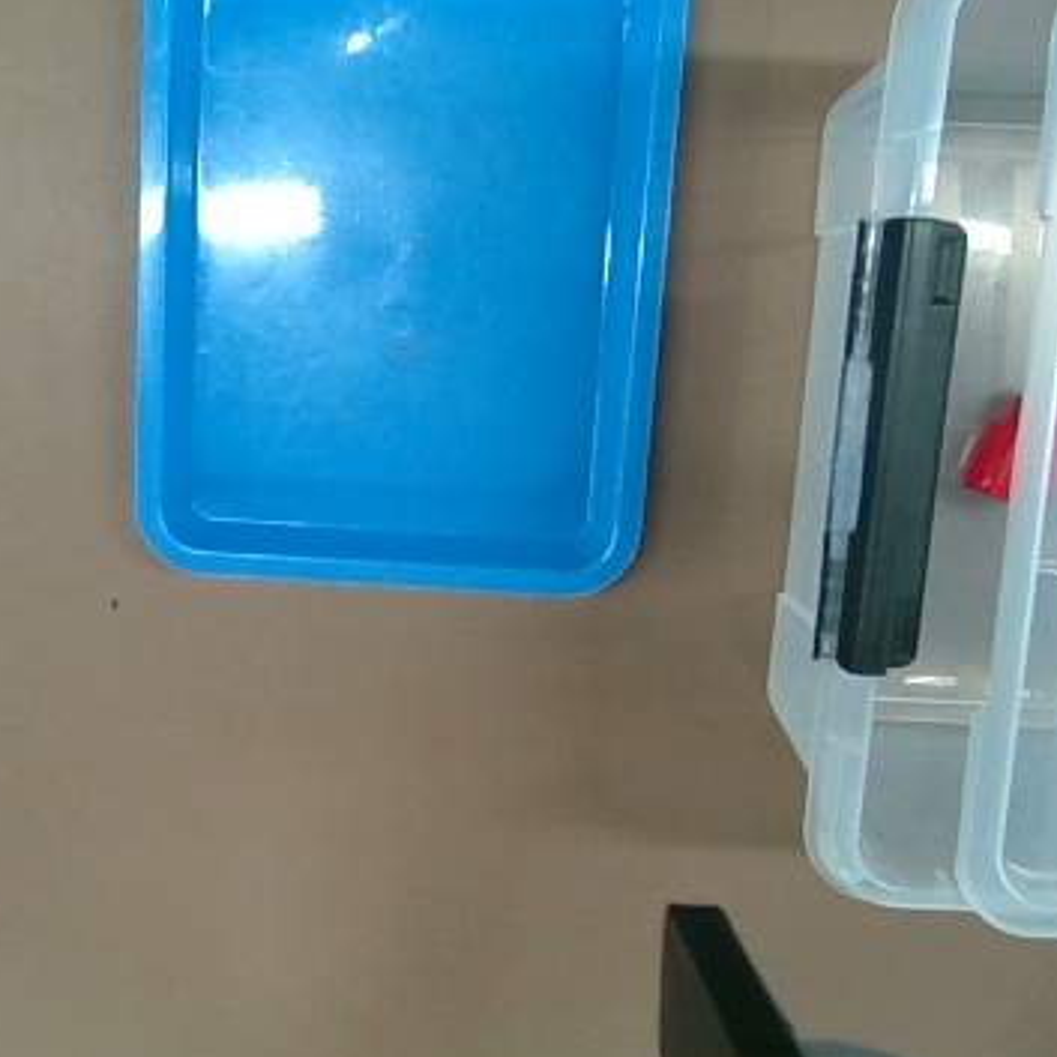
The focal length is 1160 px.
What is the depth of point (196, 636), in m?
0.650
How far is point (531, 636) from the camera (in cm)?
64.4
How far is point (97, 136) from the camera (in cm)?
60.2
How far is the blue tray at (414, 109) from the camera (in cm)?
58.4
